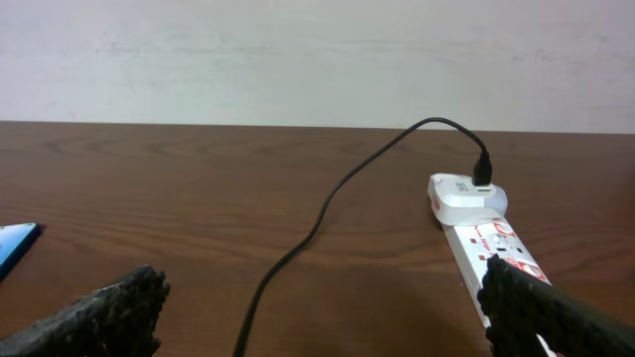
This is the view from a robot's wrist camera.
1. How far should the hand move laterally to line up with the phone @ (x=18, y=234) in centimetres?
Left: 33.1 centimetres.
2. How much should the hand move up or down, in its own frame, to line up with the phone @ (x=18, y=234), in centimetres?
Down: 13.4 centimetres.
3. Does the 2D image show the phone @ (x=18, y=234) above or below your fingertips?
Above.
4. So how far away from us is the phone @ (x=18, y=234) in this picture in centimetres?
35.5 centimetres.
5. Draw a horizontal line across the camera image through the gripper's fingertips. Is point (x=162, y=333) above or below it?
Below.
